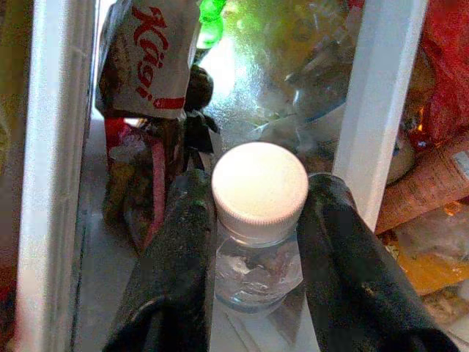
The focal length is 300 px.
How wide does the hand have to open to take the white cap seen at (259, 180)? 2.6 cm
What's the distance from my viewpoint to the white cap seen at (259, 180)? 8.6 cm
